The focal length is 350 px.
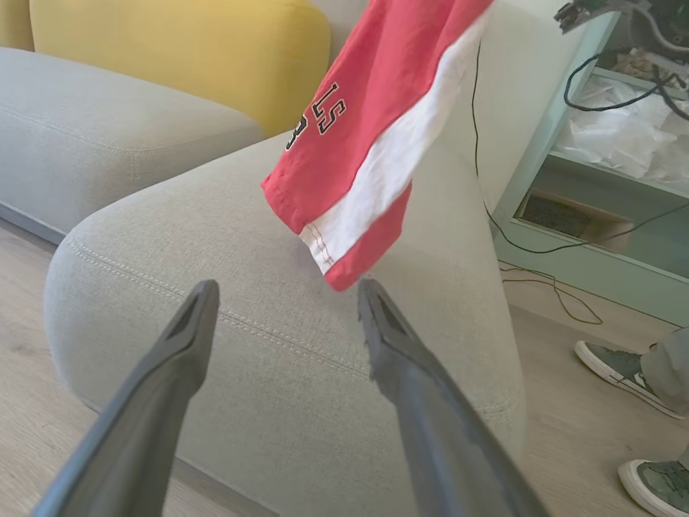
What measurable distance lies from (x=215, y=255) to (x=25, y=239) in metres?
0.77

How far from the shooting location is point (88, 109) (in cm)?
63.7

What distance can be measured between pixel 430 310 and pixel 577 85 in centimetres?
116.0

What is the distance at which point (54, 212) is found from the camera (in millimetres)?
647

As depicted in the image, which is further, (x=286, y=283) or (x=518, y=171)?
(x=518, y=171)

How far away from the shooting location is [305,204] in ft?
0.89

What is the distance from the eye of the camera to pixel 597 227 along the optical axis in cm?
130.9

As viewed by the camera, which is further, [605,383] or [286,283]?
[605,383]

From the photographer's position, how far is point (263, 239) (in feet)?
1.27

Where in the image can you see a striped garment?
[372,144]

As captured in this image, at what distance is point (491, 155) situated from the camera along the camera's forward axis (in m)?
1.37

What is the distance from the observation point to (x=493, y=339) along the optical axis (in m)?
0.37

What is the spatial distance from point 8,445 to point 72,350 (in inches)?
9.43

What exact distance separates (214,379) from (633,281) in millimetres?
1510

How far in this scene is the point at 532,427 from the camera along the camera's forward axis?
75.2cm

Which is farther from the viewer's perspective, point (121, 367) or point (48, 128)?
point (48, 128)

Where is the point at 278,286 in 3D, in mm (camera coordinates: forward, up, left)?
(342, -27, 66)

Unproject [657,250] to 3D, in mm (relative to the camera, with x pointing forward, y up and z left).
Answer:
(1304, 27, -1072)
